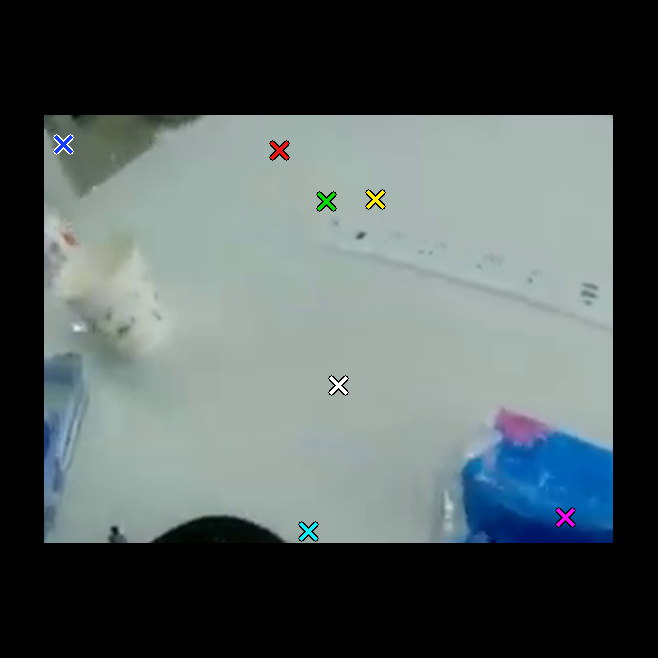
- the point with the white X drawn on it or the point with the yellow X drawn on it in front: the point with the white X drawn on it
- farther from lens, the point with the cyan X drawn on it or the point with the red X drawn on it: the point with the red X drawn on it
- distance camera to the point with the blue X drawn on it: 4.004 m
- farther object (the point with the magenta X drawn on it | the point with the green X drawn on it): the point with the green X drawn on it
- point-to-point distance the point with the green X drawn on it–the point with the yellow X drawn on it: 0.049 m
